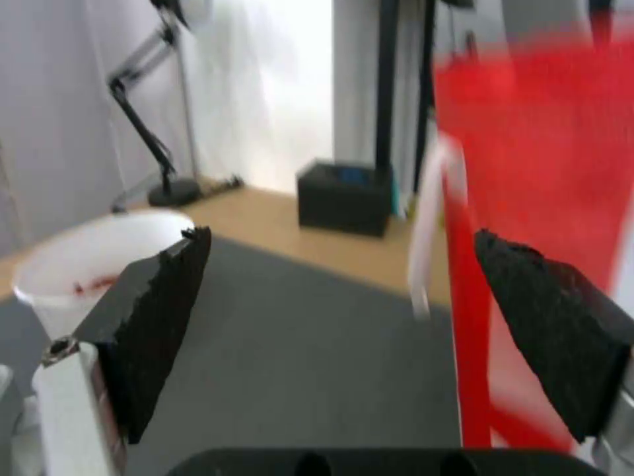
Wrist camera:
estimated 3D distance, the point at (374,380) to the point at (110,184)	1250 mm
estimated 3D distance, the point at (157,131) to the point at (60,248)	666 mm
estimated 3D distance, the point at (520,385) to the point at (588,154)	90 mm
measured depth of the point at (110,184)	1245 mm
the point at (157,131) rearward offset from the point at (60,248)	585 mm
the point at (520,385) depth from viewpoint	165 mm
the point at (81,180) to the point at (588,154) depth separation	1000 mm
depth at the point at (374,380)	408 mm
